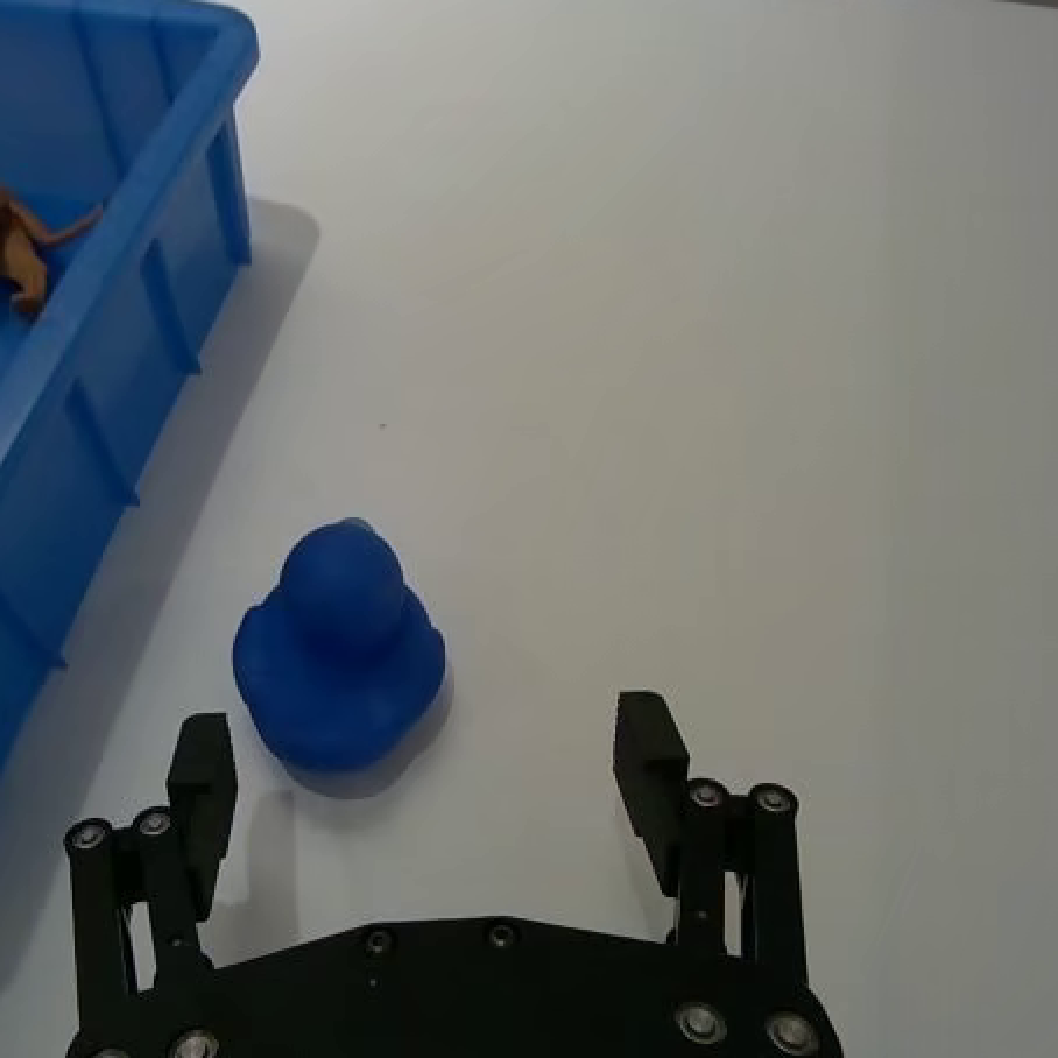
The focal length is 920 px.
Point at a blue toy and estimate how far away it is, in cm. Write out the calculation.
Position in the image: (341, 660)
Opposite edges: (284, 566), (387, 751)
Apparent span = sqrt((387 - 284)**2 + (751 - 566)**2) = 212 px
Actual span ~ 4.5 cm
Distance from the camera = focal length * actual span / apparent span = 920 * 4.5 / 212 = 19.5 cm
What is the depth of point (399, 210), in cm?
31.5
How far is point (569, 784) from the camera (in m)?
0.209
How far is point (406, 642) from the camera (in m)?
0.198
